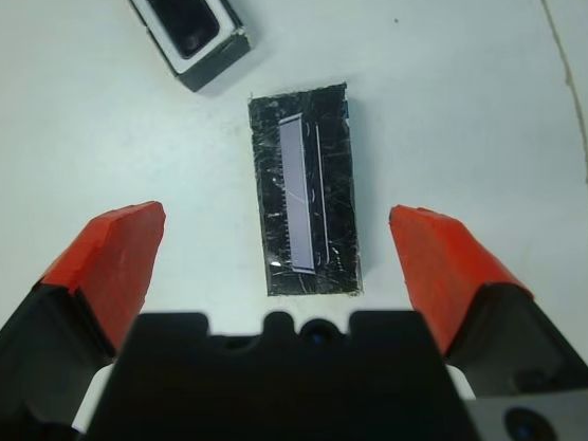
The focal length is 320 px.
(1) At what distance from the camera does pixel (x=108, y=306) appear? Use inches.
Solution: 3.1
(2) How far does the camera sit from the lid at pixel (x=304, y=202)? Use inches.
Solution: 6.8
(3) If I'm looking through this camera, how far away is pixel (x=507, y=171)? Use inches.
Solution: 7.0
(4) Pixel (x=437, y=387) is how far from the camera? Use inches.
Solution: 1.8
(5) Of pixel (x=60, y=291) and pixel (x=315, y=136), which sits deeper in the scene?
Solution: pixel (x=315, y=136)
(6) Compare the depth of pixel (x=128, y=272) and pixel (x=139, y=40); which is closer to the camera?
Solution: pixel (x=128, y=272)
